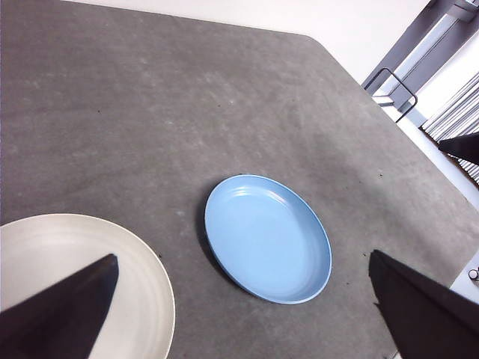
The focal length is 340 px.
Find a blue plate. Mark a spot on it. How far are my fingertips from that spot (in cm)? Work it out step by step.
Where the fingertips would meet: pixel (247, 261), depth: about 12.3 cm
Blue plate: pixel (267, 238), depth: about 48.6 cm
Ahead = object depth - fingertip depth = 48.6 - 12.3 = 36.3 cm
Right of the fingertips: about 3.1 cm
Down from the fingertips: about 5.4 cm
Distance = sqrt(ahead^2 + right^2 + down^2) = sqrt(36.3^2 + 3.1^2 + 5.4^2) = 36.8 cm
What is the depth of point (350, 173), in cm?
71.7
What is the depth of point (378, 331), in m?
0.484
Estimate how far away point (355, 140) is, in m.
0.820
